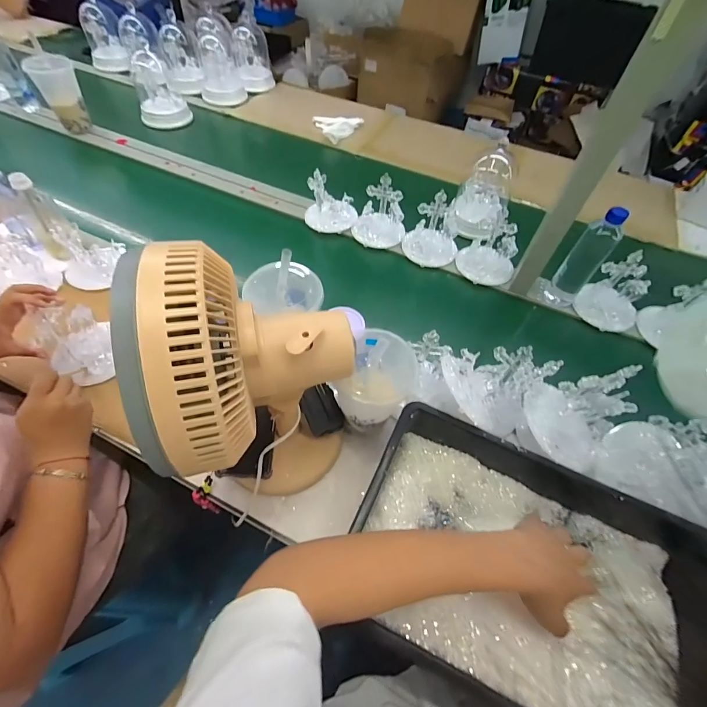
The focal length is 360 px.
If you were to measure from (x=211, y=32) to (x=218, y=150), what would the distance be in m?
0.353

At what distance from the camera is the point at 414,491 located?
507 mm

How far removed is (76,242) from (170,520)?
31.49 inches

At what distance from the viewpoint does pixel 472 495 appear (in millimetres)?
516

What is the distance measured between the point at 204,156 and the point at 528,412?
4.961 feet

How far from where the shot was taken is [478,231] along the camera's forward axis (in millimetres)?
802

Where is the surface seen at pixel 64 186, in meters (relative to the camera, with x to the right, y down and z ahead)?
(-1.161, -0.669, 1.425)

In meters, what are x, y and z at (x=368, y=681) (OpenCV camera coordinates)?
(0.020, 0.433, 0.469)

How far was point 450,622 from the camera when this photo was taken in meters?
0.402

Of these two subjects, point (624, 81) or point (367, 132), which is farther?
point (367, 132)

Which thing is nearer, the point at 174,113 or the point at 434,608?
the point at 434,608

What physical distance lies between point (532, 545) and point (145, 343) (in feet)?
1.402

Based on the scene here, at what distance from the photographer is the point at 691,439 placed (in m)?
0.493

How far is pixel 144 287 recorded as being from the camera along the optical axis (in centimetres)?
26.7

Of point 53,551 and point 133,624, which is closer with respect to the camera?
point 53,551

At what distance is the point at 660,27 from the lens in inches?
17.29

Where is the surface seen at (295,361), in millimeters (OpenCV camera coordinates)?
(-59, 8, 356)

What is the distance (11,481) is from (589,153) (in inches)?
37.96

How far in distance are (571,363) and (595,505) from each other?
15.81 inches

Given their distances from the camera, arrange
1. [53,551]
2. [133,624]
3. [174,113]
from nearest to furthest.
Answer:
[53,551], [133,624], [174,113]

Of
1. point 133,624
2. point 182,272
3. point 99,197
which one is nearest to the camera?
point 182,272

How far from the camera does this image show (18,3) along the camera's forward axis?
1703 millimetres

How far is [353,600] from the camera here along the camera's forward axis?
35.2 cm
